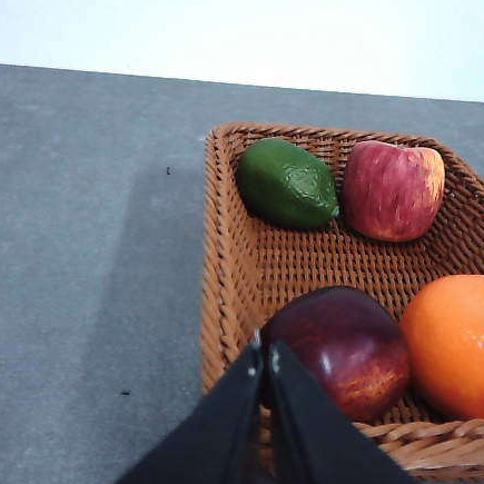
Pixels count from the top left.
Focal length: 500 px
- Would the red apple be cut away before the middle if you cropped the photo bit by bit from its left side?
- no
- In the camera's view, which way would the red apple need to slide to line up with the green avocado-like fruit at (288, 183): left or right?
- left
- Discarding the one that sits higher in the picture, which of the green avocado-like fruit at (288, 183) or the dark plum-coloured fruit at (336, 349) is kept?
- the dark plum-coloured fruit
- Would the red apple need a longer hook than the dark plum-coloured fruit at (336, 349) to pull it in to the camera?
- yes
- Would an on-camera flash light the red apple less strongly than the dark plum-coloured fruit at (336, 349)?
- yes
